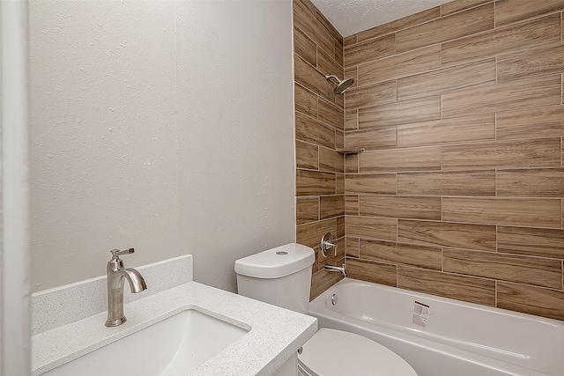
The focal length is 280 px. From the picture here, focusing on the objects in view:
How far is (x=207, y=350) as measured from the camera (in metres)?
0.78

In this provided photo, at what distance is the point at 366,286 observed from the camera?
6.89 ft

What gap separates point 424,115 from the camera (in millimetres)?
1943

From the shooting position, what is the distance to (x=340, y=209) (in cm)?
219

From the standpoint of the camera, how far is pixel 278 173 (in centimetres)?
152

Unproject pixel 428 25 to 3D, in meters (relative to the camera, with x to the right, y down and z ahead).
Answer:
(1.00, -1.10, 1.93)

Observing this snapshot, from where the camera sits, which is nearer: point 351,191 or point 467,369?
point 467,369

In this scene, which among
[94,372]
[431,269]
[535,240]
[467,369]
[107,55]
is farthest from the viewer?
[431,269]

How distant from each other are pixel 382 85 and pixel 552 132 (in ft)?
3.35

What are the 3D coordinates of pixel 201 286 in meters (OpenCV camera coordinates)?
(-0.28, 0.34, 0.98)

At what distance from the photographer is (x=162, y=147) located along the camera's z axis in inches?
37.5

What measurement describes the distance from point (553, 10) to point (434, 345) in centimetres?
192

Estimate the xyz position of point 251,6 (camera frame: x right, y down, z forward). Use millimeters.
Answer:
(-144, -861, 1350)

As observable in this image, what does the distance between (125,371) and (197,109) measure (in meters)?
0.84

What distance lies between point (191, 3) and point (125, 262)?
938 millimetres

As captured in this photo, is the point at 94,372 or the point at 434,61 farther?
the point at 434,61

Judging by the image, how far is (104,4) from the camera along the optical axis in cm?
81

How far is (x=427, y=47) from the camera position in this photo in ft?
6.35

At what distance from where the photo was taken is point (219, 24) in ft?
3.84

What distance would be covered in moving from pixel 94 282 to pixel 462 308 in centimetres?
196

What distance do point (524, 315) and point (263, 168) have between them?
1.71 m

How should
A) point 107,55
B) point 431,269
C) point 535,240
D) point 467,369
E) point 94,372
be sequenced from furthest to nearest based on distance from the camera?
1. point 431,269
2. point 535,240
3. point 467,369
4. point 107,55
5. point 94,372

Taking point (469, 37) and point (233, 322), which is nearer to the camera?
point (233, 322)
